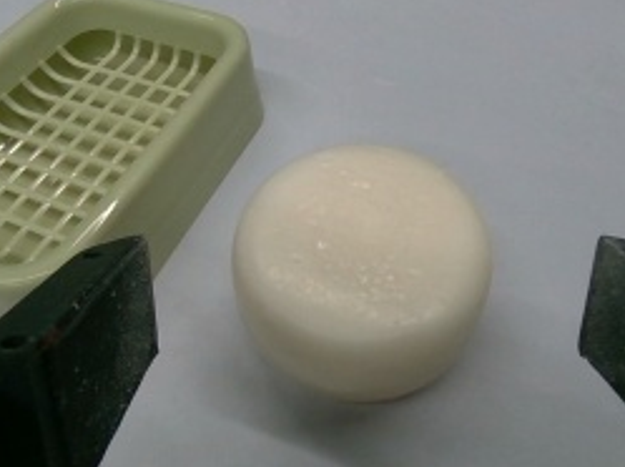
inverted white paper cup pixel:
Inverted white paper cup not found.
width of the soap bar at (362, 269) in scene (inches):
2.4
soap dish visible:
Yes.
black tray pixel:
Black tray not found.
